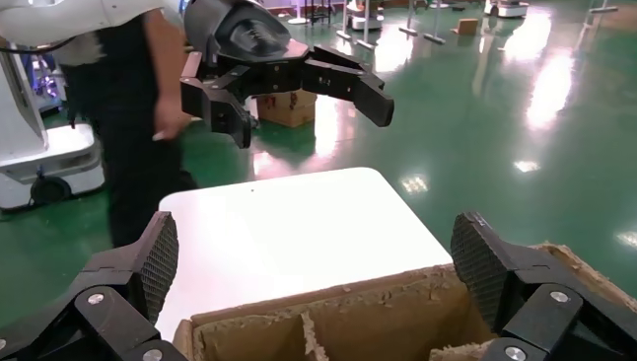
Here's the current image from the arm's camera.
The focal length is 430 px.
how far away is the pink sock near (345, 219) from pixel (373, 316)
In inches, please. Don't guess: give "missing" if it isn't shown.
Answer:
missing
